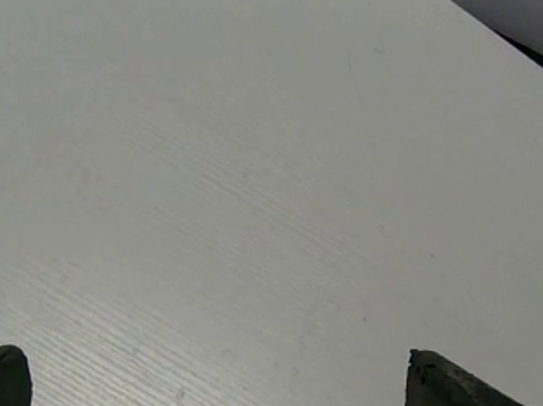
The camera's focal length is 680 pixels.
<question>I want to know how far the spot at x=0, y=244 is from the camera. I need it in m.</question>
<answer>0.336m</answer>
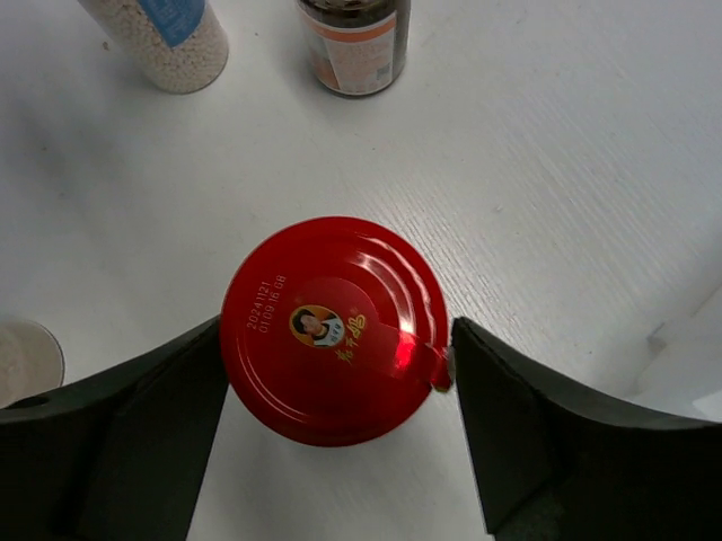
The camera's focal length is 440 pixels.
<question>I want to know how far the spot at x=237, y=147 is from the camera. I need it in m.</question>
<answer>0.273m</answer>
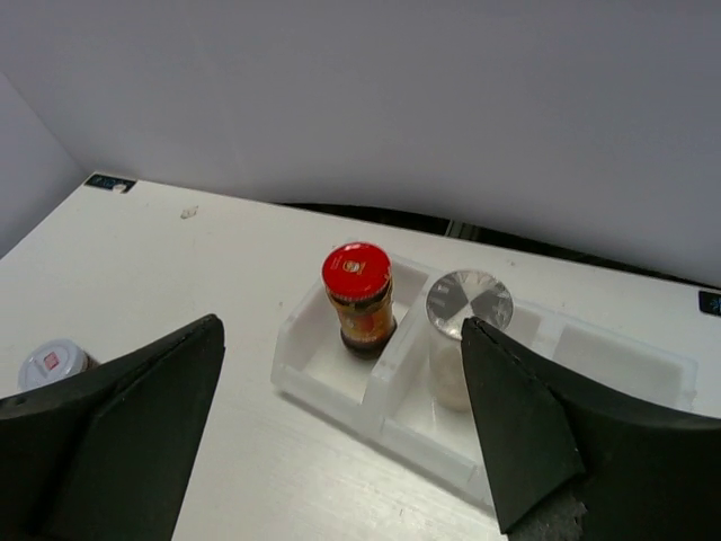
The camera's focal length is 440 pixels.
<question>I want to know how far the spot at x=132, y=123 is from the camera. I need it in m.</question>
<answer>0.705m</answer>
